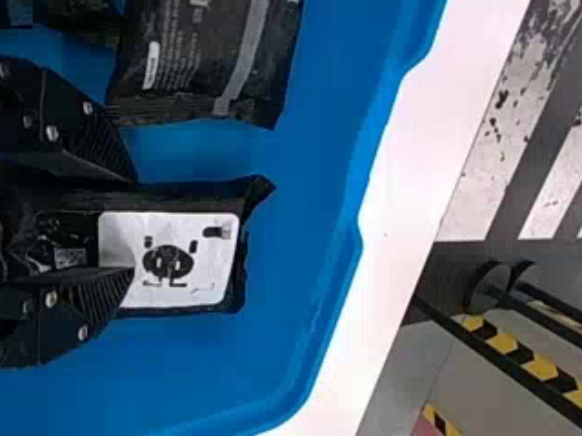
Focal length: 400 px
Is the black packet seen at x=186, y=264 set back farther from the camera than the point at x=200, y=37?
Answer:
yes
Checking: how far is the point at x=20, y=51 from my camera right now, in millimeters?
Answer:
The camera is 152 mm from the point at x=20, y=51.
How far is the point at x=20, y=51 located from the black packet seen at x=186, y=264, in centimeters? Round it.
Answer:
roughly 12 cm
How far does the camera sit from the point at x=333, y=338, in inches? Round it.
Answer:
It's about 14 in away.
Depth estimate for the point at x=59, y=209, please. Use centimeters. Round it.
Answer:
It's 16 cm away.
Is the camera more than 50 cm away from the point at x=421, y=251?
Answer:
no
